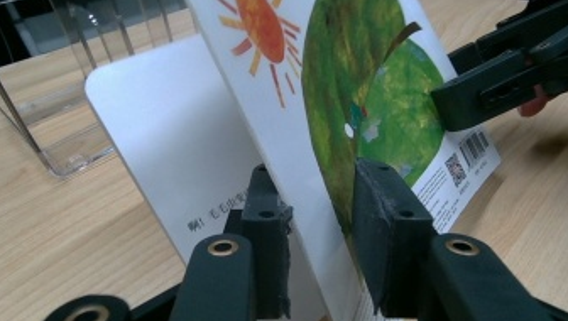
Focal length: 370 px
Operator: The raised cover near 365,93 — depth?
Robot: About 14.7 centimetres
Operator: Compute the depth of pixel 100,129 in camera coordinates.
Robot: About 29.7 centimetres
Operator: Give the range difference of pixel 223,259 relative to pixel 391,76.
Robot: About -10.1 centimetres
